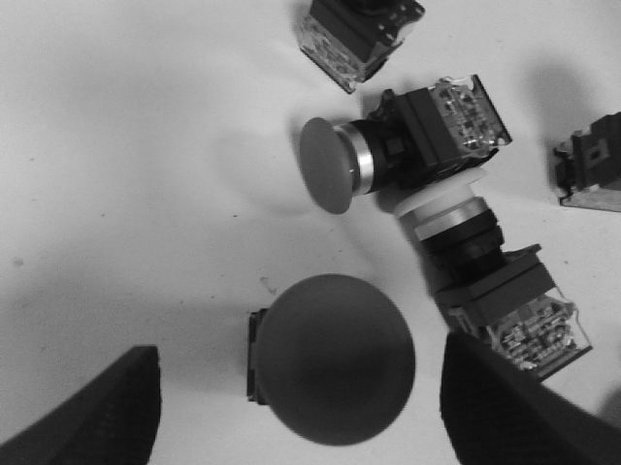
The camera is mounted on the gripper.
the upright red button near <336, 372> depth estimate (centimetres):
11.0
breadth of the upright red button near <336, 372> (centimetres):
3.9
